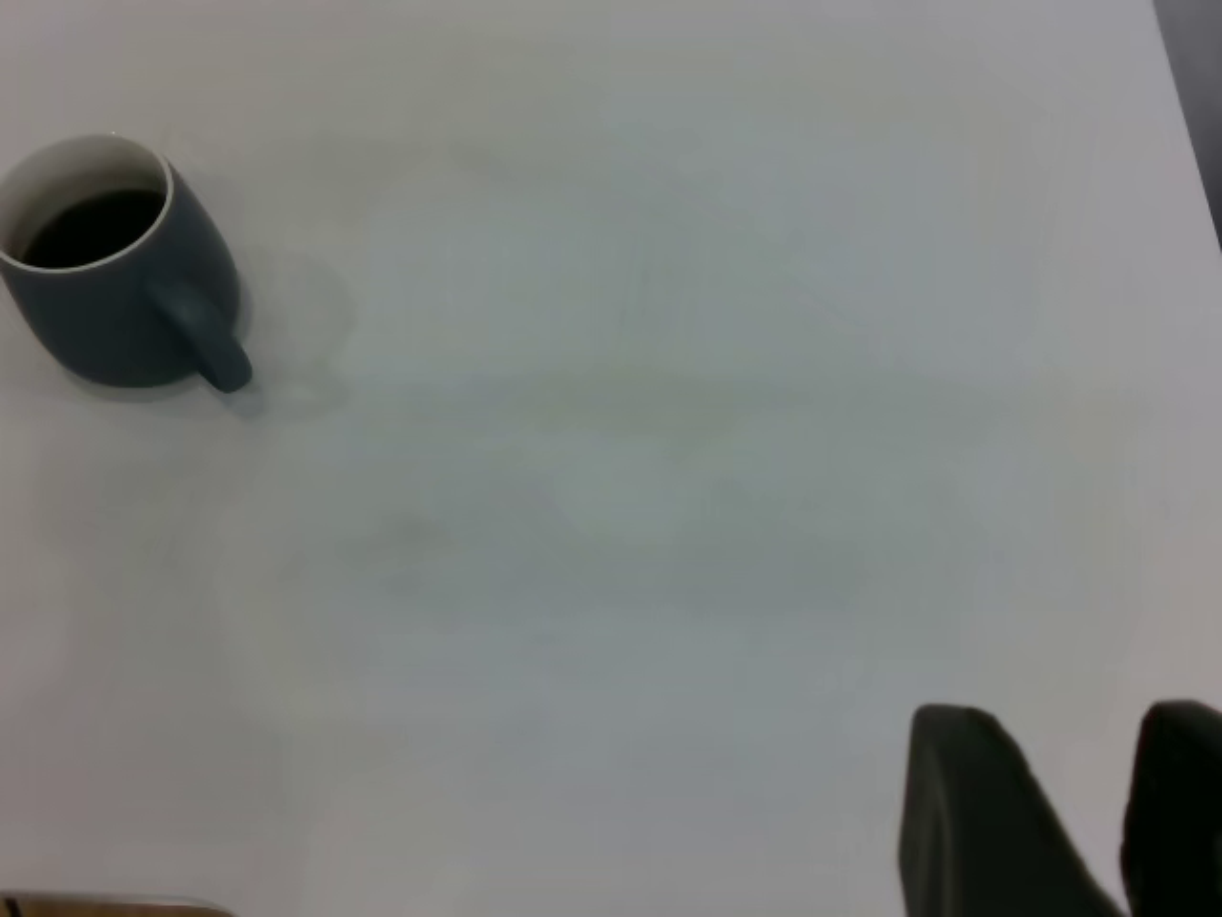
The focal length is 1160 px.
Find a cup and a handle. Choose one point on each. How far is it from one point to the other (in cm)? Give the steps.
Cup: pixel (117, 266), depth ≈ 48.4 cm
Handle: pixel (222, 358), depth ≈ 52.9 cm
Offset across the image ≈ 4.4 cm
Depth offset = 52.9 - 48.4 = 4.5 cm
Straight-line distance = sqrt(offset across the image^2 + depth offset^2) = sqrt(4.4^2 + 4.5^2) = 6.3 cm
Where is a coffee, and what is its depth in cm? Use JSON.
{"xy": [104, 224], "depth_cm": 53.2}
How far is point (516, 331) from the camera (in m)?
0.574
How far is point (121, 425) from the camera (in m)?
0.546
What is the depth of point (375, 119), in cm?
64.4
